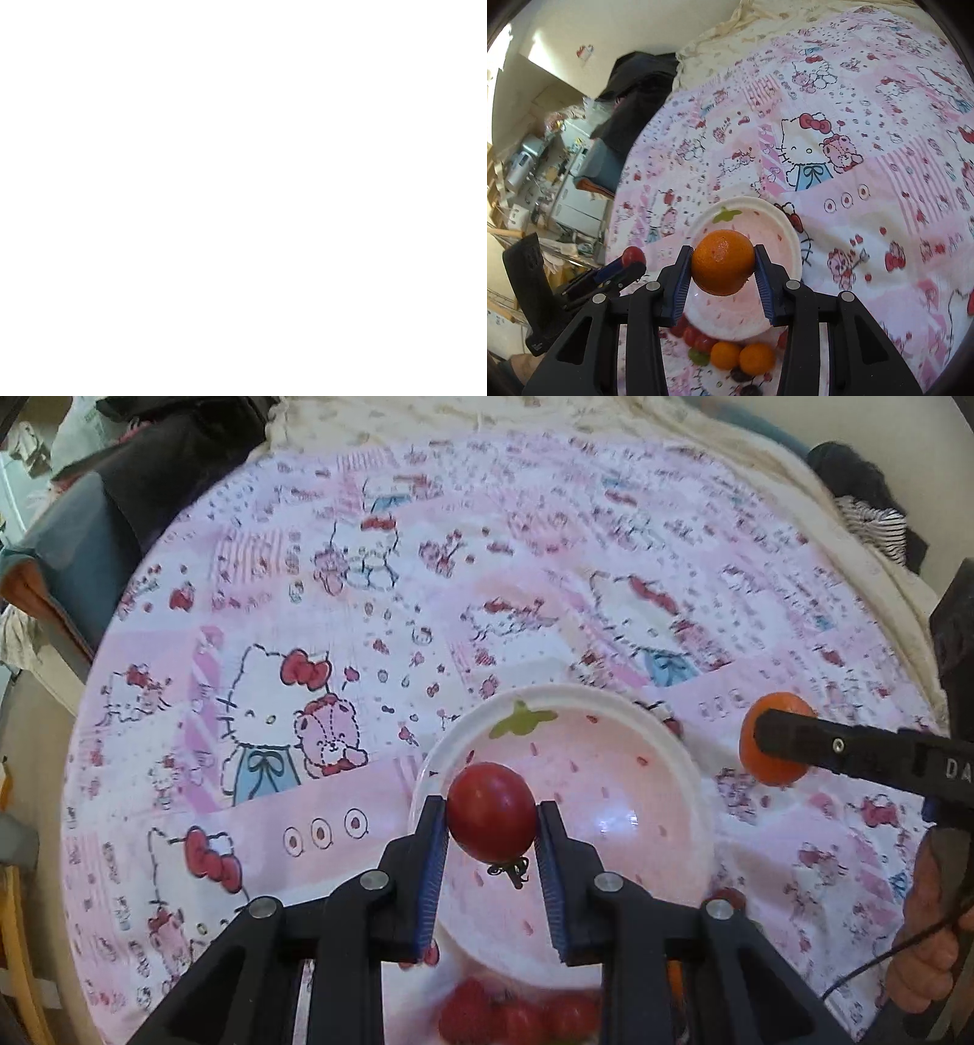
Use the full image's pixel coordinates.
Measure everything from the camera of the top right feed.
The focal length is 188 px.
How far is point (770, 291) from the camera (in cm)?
7.5
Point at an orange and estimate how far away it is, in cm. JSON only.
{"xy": [723, 261], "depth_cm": 9.9}
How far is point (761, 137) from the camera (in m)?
0.30
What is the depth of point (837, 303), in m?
0.06
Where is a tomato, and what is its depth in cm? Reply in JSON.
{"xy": [633, 255], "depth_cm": 19.0}
